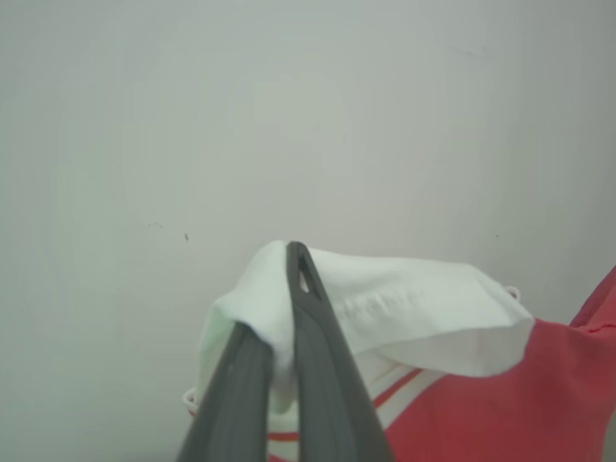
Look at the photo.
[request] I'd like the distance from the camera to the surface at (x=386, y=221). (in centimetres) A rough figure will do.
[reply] approximately 53 centimetres
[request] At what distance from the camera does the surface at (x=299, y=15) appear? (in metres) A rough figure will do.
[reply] approximately 0.38 metres
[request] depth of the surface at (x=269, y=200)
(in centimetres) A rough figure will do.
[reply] approximately 41 centimetres
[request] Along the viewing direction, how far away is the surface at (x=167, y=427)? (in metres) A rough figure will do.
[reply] approximately 0.40 metres
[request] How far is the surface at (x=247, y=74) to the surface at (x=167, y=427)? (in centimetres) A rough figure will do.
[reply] approximately 47 centimetres
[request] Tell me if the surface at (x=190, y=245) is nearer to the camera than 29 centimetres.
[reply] no
